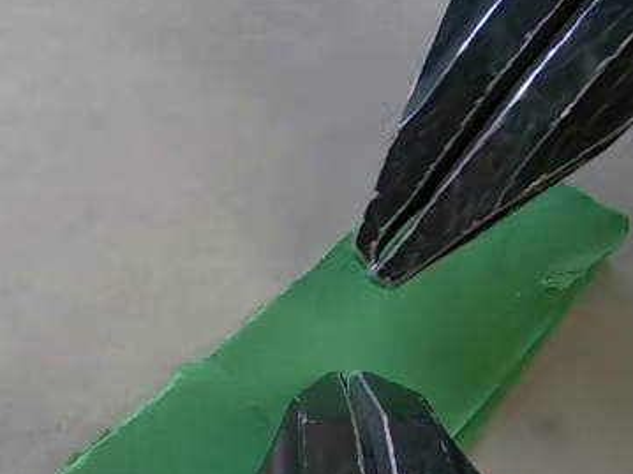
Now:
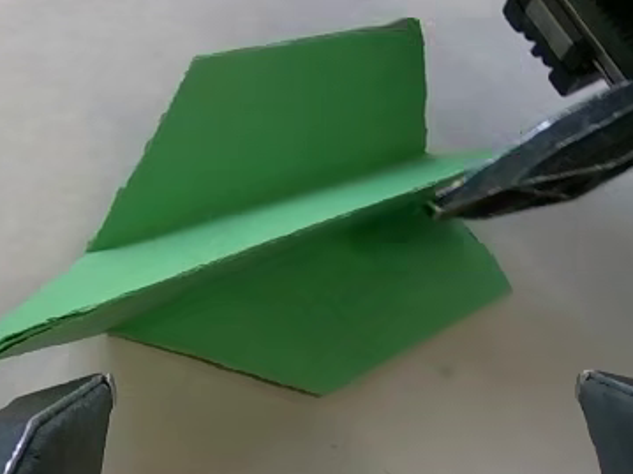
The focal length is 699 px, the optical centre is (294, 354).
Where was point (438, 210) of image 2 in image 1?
moved
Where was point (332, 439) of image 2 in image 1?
out of view
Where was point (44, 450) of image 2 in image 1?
on the gripper
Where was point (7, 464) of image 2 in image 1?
on the gripper
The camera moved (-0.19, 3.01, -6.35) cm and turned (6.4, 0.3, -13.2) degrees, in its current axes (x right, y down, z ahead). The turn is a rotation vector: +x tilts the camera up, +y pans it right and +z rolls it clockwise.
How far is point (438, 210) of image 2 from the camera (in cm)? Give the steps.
Match in image 1: it moved, so can't triangulate
Estimated depth ≈ 16.6 cm
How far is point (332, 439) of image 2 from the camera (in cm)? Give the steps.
Match in image 1: out of view, so can't triangulate
Estimated depth ≈ 15.1 cm
